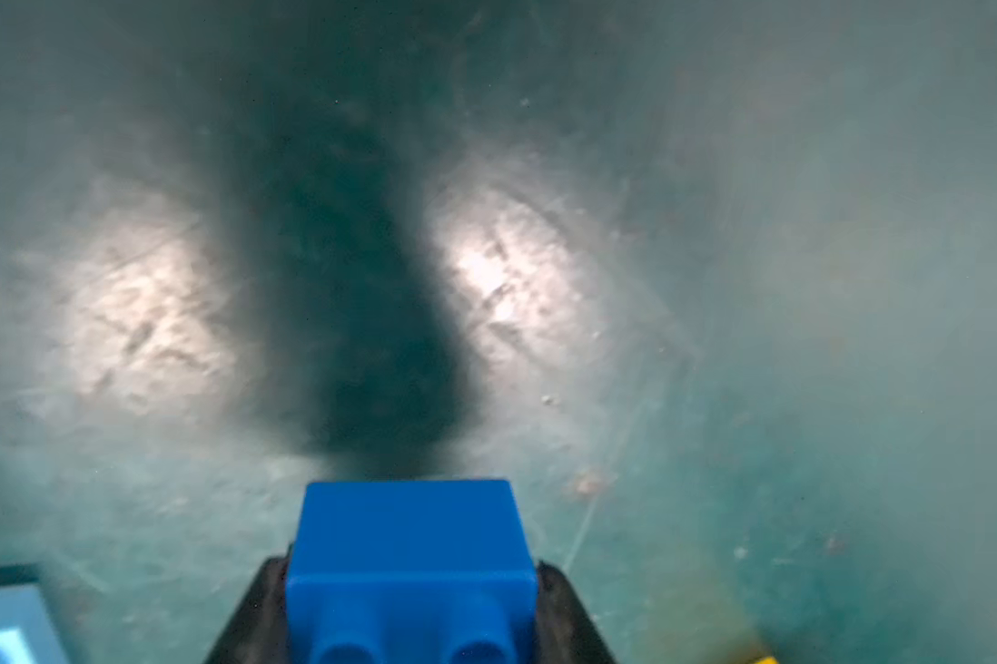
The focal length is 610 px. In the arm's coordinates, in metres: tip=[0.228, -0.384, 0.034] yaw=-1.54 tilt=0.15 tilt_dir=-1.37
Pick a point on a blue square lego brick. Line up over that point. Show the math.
Blue square lego brick: pixel (406, 547)
Spot straight below the gripper: (413, 600)
Offset right in the picture ≈ -0.002 m
Offset up in the picture ≈ 0.022 m
Picture right, in the arm's axes = (cos(yaw), sin(yaw)) = (cos(-1.54), sin(-1.54)) = (0.031, -1.000)
Picture up, in the arm's axes = (-sin(yaw), cos(yaw)) = (1.000, 0.031)
Move = offset right × picture right + offset up × picture up = -0.002 × (0.031, -1.000) + 0.022 × (1.000, 0.031) = (0.022, 0.003) m
Goal = tip + move = (0.228, -0.384) + (0.022, 0.003) = (0.250, -0.381) m
Distance to move = √(0.022² + 0.003²) = 0.022 m
Already lined up (within 0.02 m)? 0.022 ≥ 0.02, so no
